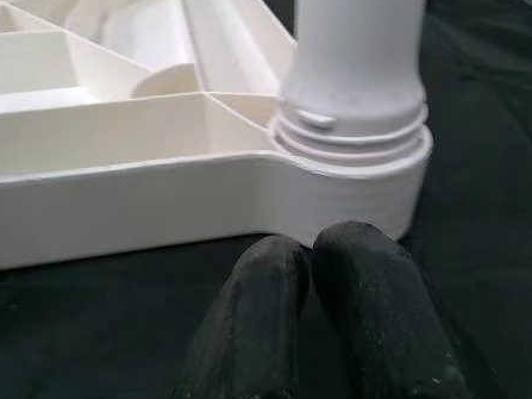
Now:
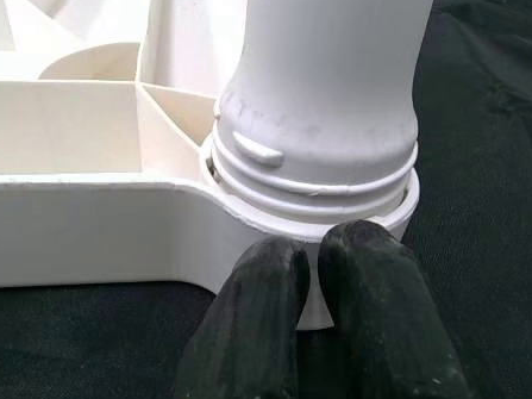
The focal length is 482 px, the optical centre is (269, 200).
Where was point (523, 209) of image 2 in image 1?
[496, 143]
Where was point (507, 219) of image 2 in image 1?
[485, 151]
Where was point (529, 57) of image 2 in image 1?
[490, 33]
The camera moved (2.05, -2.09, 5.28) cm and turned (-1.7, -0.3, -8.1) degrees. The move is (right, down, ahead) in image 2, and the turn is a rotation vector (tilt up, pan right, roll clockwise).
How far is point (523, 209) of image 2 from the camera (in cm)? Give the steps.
Same point in image 1: (496, 143)
Lens distortion: small
With the camera's turn undone = (496, 143) rotated by (1.7, 0.3, 8.1) degrees = (507, 161)
Parallax in y = 161 - 209 = -48 px
Pixels from centre = 161 - 200 = -39 px
Depth = (focal length · move down - pixels from centre · move ahead) / parallax = (482 · (-2.09) - (-39) · 5.28) / (-48) = (-1007.38 - (-205.92)) / (-48) = -801.46 / (-48) = 16.7 cm
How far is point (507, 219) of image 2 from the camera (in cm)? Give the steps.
Same point in image 1: (485, 151)
Lens distortion: small
With the camera's turn undone = (485, 151) rotated by (1.7, 0.3, 8.1) degrees = (494, 168)
Parallax in y = 168 - 219 = -51 px
Pixels from centre = 168 - 200 = -32 px
Depth = (focal length · move down - pixels from centre · move ahead) / parallax = (482 · (-2.09) - (-32) · 5.28) / (-51) = (-1007.38 - (-168.96)) / (-51) = -838.42 / (-51) = 16.4 cm
